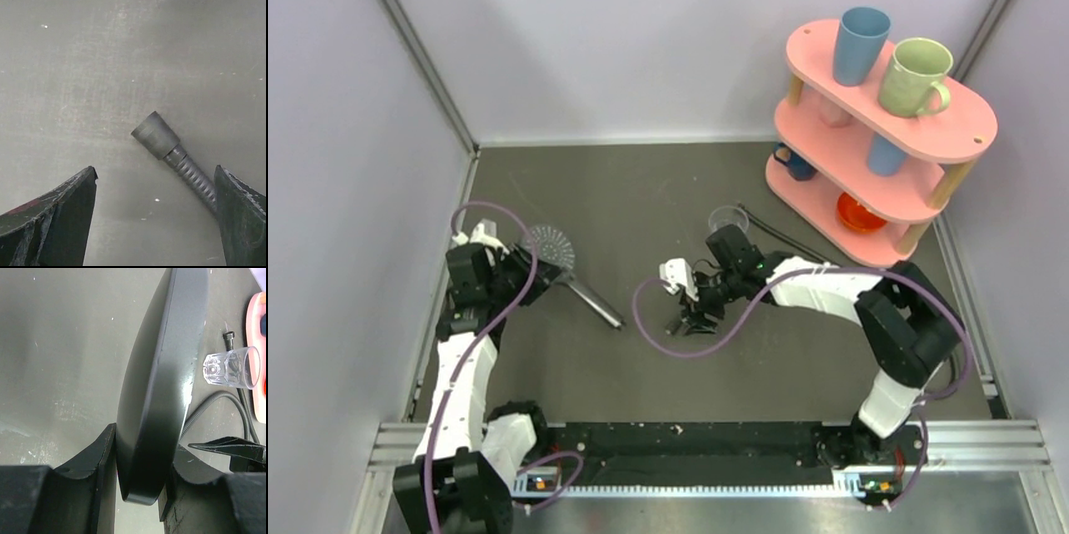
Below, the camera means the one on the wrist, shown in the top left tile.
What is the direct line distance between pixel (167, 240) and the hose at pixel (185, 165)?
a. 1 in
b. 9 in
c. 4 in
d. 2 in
d.
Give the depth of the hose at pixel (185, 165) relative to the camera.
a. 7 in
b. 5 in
a.
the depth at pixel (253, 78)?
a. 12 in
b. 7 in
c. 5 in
b.
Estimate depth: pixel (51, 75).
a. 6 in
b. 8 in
b.
